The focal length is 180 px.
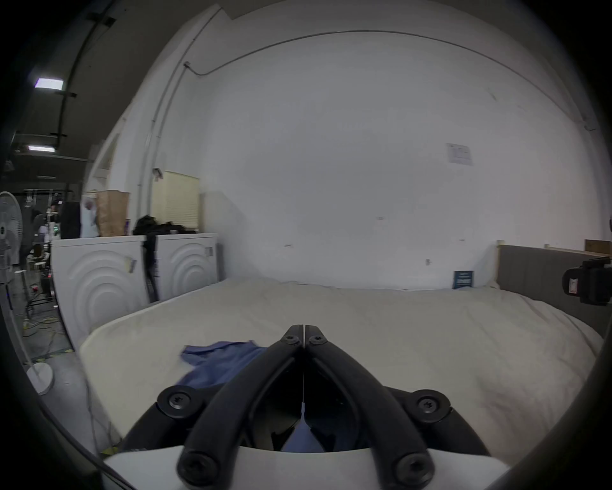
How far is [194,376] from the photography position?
285 millimetres

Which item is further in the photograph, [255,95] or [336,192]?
[255,95]

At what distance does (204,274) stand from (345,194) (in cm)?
115.7

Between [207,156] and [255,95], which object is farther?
[207,156]

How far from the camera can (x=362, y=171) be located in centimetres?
112.2

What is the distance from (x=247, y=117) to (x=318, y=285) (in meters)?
1.572

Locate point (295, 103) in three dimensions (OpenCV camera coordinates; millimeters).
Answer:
(-88, -1189, 1211)

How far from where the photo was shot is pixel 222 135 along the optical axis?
1441 millimetres

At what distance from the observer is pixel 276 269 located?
52.85 inches

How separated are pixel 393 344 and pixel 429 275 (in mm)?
798

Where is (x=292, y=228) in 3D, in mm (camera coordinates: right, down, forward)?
(-100, -124, 1288)

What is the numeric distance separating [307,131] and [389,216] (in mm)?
863

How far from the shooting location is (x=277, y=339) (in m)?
0.517

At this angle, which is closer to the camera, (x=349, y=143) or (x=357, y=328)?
(x=357, y=328)

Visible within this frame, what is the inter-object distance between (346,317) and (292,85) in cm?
181.6

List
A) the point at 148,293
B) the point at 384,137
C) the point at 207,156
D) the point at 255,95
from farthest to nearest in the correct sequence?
the point at 207,156 → the point at 255,95 → the point at 384,137 → the point at 148,293

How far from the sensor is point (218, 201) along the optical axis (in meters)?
1.481

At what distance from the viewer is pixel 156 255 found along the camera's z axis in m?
0.808

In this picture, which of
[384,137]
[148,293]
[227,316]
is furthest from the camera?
[384,137]

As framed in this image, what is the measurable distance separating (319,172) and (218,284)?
1012 millimetres

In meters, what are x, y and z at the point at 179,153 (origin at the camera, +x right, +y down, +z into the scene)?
(-1.531, -1.115, 1.660)

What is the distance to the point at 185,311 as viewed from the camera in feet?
2.071

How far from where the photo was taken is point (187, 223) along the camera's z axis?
128.7cm
